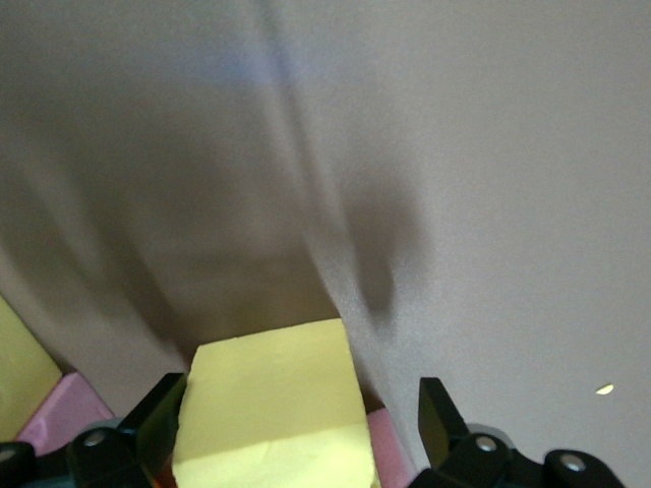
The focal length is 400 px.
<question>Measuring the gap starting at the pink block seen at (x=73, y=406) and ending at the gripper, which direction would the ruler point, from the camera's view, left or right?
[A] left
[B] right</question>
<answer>B</answer>
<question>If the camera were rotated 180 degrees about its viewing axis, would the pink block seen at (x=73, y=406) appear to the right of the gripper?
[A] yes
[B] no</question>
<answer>A</answer>
